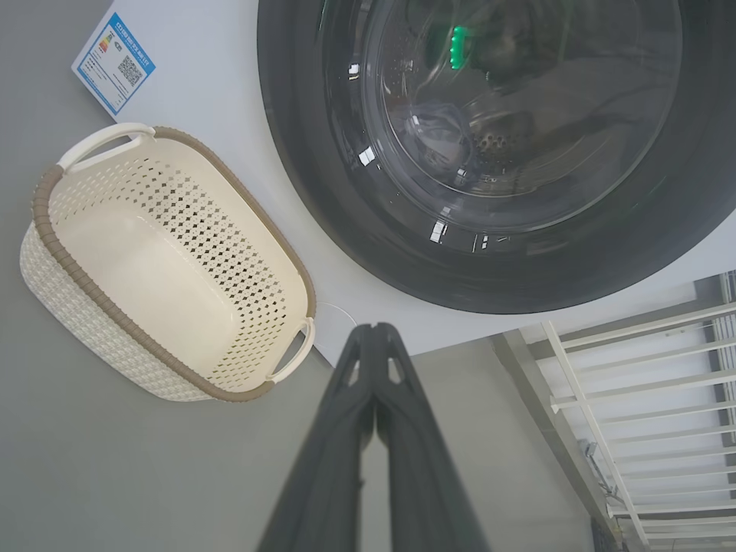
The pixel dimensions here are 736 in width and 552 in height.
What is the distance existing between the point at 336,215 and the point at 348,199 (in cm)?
2.4

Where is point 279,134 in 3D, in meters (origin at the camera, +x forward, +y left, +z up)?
(0.385, 0.091, 0.146)

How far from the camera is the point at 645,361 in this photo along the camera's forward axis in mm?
1306

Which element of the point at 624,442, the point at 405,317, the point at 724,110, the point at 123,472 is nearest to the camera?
the point at 724,110

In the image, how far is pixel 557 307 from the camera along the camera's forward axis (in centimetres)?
40.3

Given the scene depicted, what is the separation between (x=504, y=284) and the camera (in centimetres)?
40.8

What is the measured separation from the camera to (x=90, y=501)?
0.35 meters

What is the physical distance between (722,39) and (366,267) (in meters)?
0.38

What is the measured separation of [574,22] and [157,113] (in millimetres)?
463

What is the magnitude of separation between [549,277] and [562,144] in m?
0.14

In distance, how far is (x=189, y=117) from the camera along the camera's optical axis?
1.445 ft

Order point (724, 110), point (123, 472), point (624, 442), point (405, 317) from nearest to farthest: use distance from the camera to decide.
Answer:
point (724, 110)
point (123, 472)
point (405, 317)
point (624, 442)

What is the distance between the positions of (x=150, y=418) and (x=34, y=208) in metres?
0.25

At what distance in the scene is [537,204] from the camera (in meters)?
0.40

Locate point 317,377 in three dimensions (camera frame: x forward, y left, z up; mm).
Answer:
(651, 85, -175)

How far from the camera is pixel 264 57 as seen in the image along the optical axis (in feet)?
1.14

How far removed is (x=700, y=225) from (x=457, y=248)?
22.5 cm

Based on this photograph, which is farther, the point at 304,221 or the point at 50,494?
the point at 304,221

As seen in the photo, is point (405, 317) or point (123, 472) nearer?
point (123, 472)

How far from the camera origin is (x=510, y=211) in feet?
1.36

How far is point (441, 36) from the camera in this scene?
1.221 feet

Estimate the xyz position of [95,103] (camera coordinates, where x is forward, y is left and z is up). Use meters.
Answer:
(0.484, 0.356, 0.225)

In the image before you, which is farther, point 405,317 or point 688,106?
point 405,317
